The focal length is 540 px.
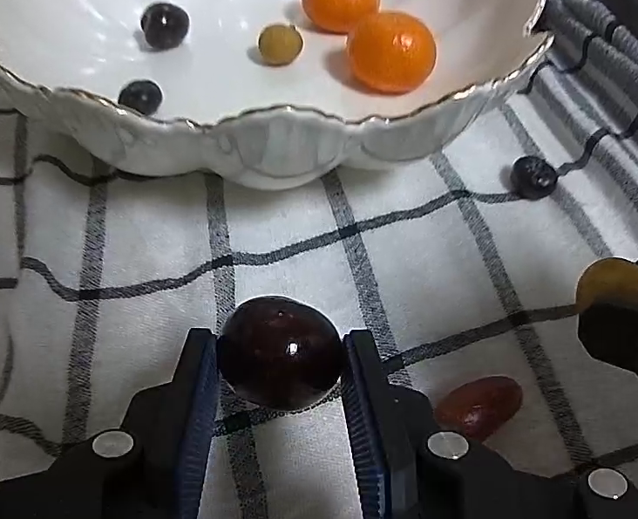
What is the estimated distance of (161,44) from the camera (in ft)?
0.89

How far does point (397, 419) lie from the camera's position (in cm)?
8.8

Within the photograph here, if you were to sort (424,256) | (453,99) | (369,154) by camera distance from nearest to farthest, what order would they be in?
1. (453,99)
2. (369,154)
3. (424,256)

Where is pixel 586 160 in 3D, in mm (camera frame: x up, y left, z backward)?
(47, -138, -248)

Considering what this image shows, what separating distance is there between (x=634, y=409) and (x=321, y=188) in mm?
157

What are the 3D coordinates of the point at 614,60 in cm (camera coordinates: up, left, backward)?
(11.0, -17.4, -26.2)

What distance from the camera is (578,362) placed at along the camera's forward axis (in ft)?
0.59

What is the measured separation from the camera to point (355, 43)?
247mm

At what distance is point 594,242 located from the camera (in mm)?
212

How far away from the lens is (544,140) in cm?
26.3

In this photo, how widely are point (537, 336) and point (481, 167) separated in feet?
0.29

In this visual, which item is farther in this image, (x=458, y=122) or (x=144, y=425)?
(x=458, y=122)

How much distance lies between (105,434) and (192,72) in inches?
8.93

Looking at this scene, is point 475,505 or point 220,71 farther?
point 220,71

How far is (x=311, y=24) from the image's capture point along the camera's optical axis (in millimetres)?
303

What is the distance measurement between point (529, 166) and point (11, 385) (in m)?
0.23

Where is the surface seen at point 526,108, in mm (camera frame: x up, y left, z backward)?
(83, -120, -280)

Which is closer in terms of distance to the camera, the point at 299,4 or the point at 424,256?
the point at 424,256

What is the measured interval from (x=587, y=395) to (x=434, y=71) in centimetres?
17.9

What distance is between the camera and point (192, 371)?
0.10 m

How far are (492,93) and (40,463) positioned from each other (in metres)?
0.19

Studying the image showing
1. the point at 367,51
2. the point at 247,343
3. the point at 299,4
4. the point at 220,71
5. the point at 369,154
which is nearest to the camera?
the point at 247,343

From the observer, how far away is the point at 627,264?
142 millimetres
